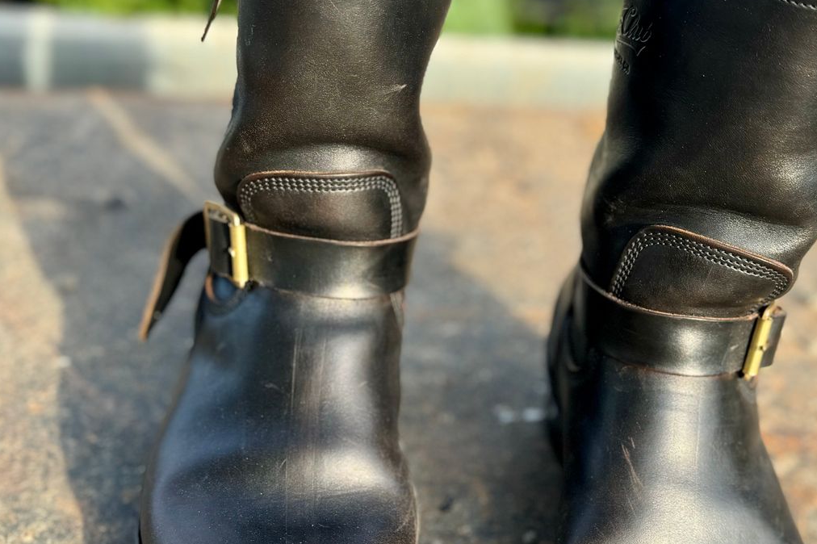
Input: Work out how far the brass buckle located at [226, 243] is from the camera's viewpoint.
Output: 63.1 centimeters
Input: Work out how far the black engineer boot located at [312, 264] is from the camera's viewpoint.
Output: 62.0 centimeters
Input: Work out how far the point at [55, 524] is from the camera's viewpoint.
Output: 64.0 centimeters
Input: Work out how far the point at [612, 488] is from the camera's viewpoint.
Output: 60.8 centimeters
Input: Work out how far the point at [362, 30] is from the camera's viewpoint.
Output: 57.7 centimeters
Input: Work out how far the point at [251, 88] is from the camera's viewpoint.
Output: 59.7 centimeters
